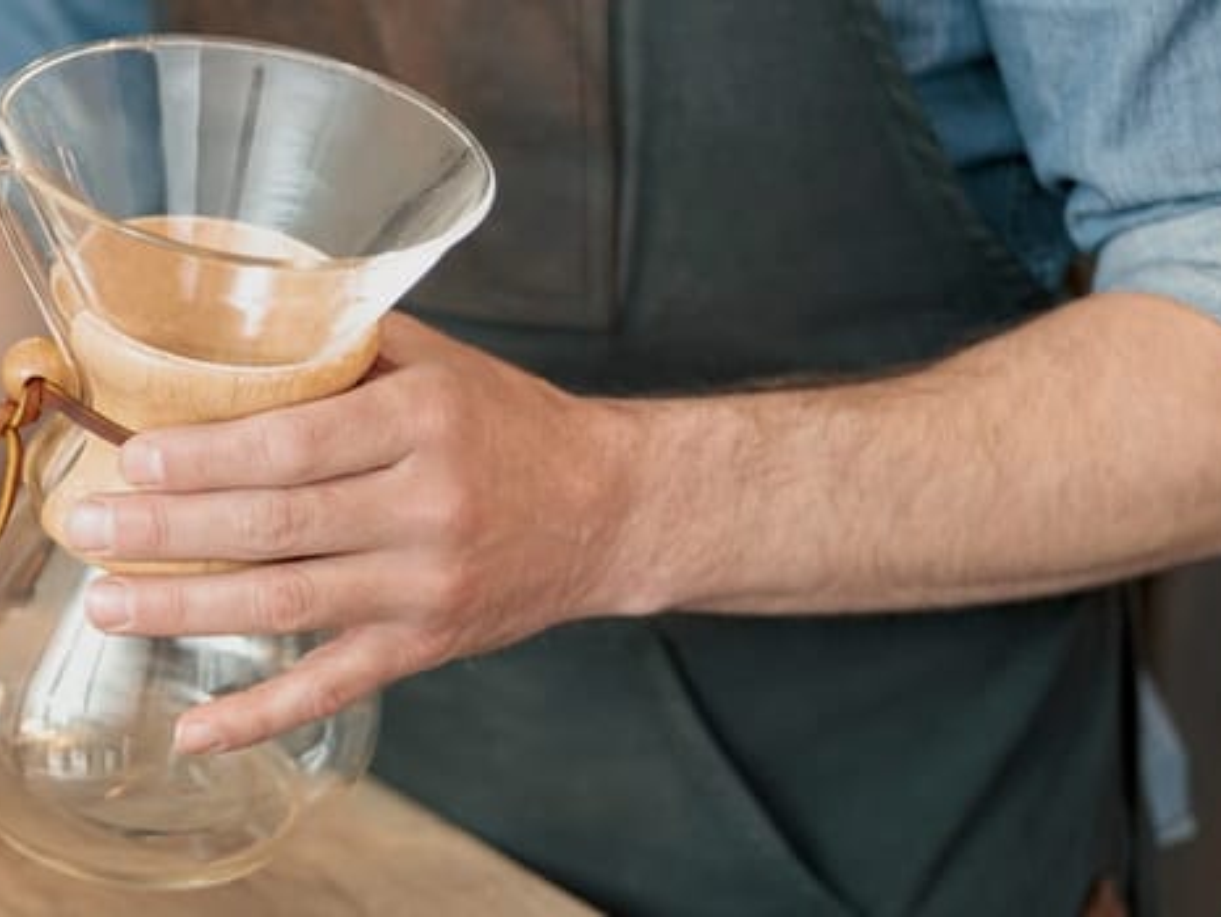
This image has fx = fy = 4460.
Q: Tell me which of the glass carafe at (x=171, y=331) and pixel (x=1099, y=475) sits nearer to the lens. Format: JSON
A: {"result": "glass carafe at (x=171, y=331)"}
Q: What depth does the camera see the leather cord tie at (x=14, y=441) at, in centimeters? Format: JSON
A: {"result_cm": 112.0}
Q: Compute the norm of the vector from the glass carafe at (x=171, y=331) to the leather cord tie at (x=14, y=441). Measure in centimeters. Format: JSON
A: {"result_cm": 6.0}
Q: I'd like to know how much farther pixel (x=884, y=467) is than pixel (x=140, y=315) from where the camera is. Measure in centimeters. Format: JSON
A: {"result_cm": 20.2}
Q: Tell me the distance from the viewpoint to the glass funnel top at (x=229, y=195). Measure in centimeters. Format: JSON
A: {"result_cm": 116.7}
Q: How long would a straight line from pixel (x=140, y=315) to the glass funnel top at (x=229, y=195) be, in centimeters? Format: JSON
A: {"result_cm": 9.6}
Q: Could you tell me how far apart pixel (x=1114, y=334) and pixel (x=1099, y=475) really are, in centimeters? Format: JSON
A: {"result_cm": 4.2}
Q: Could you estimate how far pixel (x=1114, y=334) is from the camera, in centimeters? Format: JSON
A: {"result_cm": 130.7}
